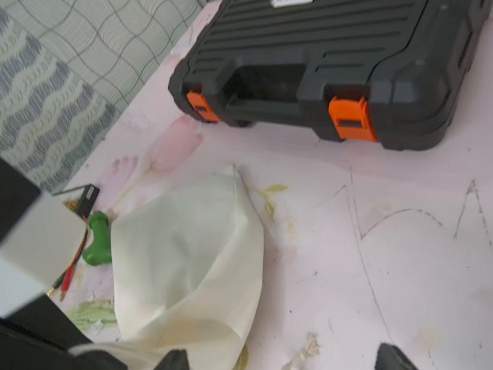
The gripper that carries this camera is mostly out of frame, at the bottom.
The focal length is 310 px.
the black case @ (382, 41) left or right of hand	right
axial distance tip to the black case @ (382, 41)	9.0 in
Wrist-cam up/down from the tool axis toward the black case @ (382, 41)	up
